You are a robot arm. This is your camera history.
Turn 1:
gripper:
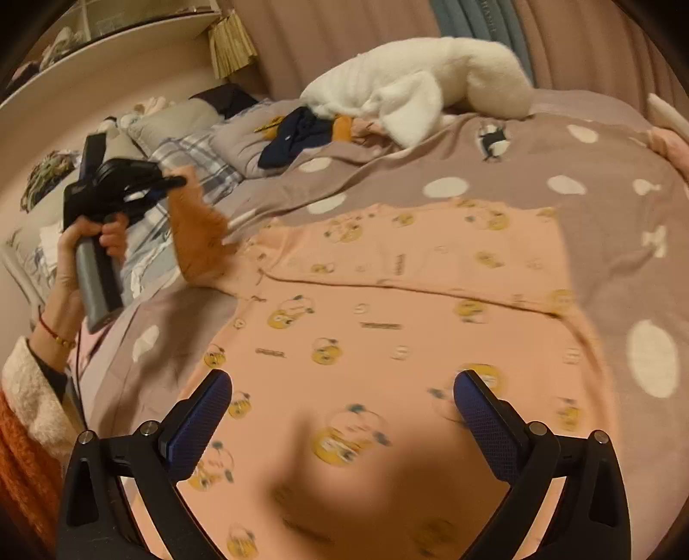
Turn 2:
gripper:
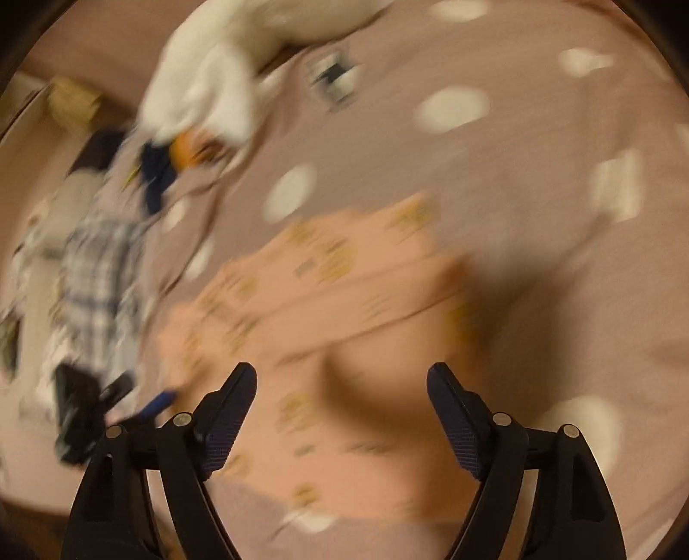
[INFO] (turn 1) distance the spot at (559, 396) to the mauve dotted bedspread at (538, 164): 37.3 cm
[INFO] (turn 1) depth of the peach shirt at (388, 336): 19.1 cm
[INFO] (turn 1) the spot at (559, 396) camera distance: 11.3 cm
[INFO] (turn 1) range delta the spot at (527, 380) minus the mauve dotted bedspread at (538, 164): -16.9 cm
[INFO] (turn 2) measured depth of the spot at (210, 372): 25.7 cm
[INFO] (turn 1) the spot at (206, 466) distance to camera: 14.7 cm
